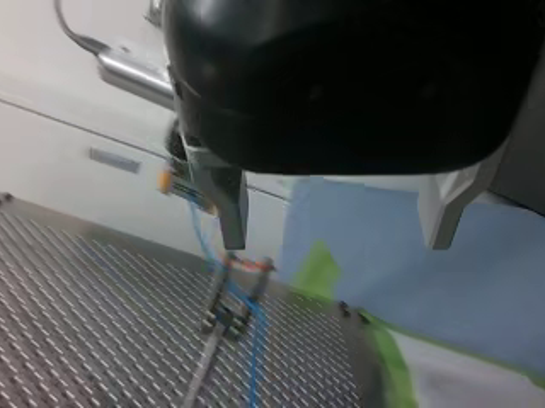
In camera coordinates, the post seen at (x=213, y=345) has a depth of 36 cm.
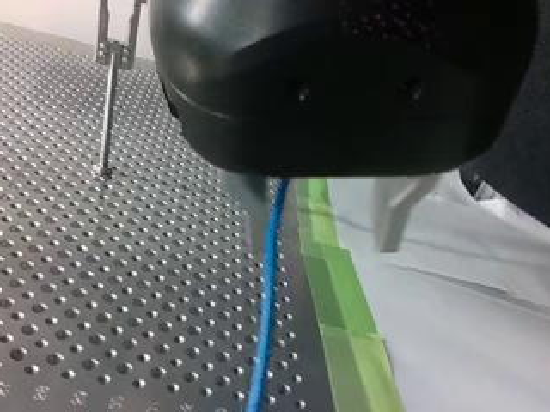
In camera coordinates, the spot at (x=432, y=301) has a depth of 48 cm.
